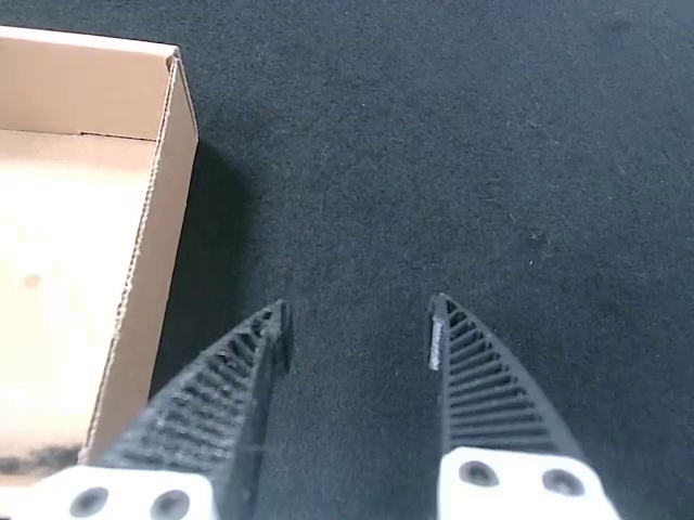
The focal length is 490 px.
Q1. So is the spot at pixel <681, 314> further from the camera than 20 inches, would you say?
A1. no

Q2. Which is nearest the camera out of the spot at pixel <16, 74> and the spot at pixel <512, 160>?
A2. the spot at pixel <16, 74>

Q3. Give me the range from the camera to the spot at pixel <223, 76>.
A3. 9.5 inches

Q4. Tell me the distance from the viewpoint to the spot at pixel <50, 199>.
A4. 8.0 inches

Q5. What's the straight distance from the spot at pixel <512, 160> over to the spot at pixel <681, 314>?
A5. 3.8 inches

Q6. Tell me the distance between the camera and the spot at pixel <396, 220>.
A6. 8.4 inches

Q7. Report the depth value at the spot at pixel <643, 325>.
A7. 7.9 inches

